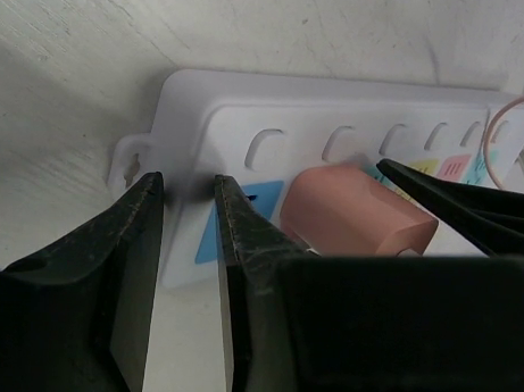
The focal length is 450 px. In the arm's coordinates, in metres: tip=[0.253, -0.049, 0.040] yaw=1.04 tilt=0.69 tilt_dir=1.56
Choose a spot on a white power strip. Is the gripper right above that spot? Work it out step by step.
White power strip: pixel (259, 130)
Going straight down, the gripper lands at: (188, 185)
Gap right in the image ≈ 0.025 m
Gap up in the image ≈ 0.016 m
Image right, in the arm's axes = (cos(yaw), sin(yaw)) = (cos(1.04), sin(1.04)) = (0.506, 0.862)
Image up, in the arm's axes = (-sin(yaw), cos(yaw)) = (-0.862, 0.506)
Move = gap right × image right + gap up × image up = 0.025 × (0.506, 0.862) + 0.016 × (-0.862, 0.506) = (-0.001, 0.030) m
Target = tip + move = (0.253, -0.049) + (-0.001, 0.030) = (0.252, -0.019) m
Distance to move = √((-0.001)² + 0.030²) = 0.030 m
Lined up (within 0.02 m)? 0.030 ≥ 0.02, so no
